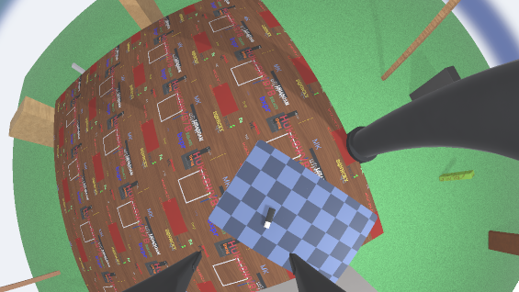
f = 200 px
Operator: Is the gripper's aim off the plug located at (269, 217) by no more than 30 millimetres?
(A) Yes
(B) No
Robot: B
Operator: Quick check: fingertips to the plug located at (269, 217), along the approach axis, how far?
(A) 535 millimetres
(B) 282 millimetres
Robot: B
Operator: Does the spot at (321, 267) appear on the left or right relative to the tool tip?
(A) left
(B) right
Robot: B
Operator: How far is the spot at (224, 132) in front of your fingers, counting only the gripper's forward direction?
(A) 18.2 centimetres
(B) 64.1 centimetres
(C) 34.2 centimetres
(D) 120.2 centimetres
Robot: C
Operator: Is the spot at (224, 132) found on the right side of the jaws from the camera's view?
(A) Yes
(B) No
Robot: B
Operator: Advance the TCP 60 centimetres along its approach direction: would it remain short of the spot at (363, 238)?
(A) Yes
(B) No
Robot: B
